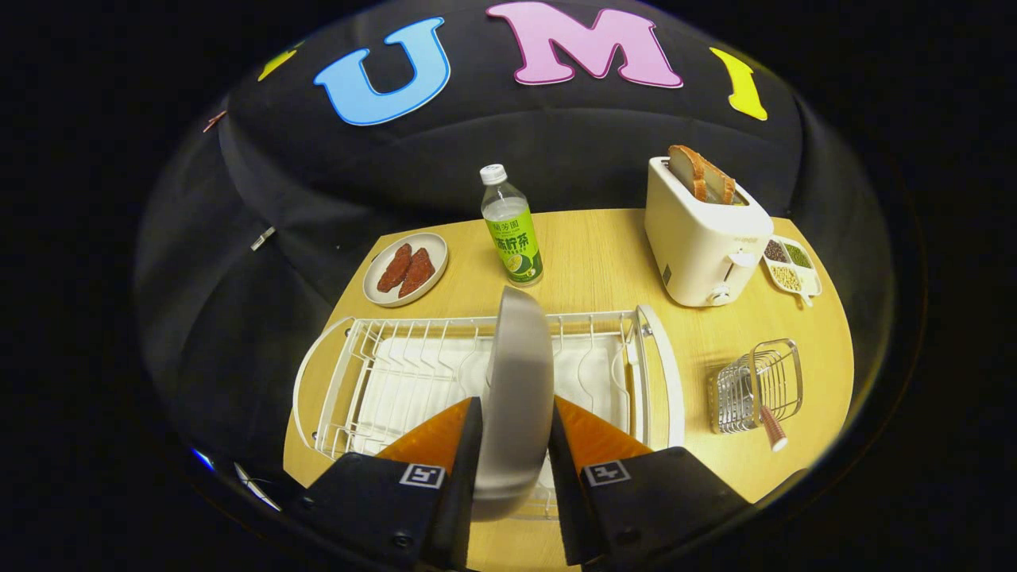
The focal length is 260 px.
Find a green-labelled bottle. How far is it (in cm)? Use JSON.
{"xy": [512, 230], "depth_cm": 30.7}
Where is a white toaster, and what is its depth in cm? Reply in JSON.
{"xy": [702, 238], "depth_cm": 21.6}
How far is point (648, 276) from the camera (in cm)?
36.3
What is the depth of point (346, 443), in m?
0.265
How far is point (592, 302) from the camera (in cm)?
36.0
